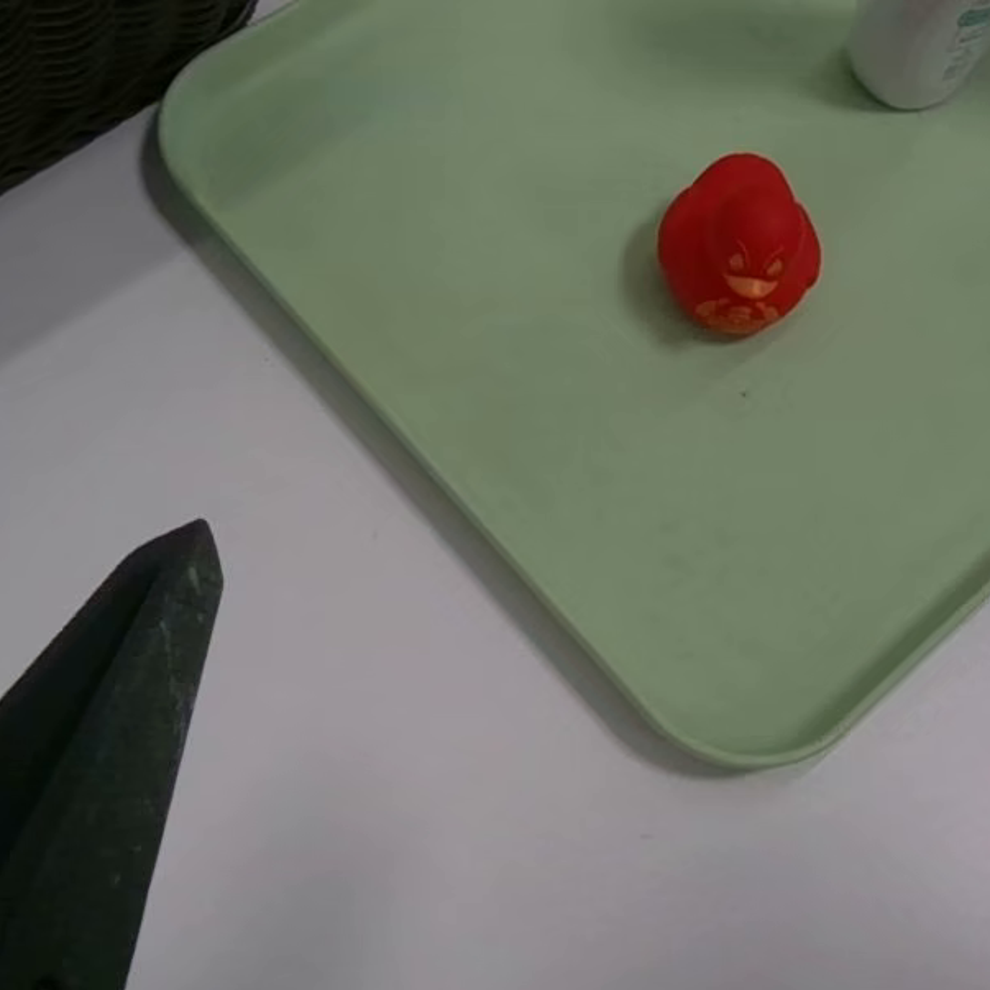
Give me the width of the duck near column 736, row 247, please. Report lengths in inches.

1.6 in

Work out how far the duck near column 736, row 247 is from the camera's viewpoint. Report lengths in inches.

11.1 in

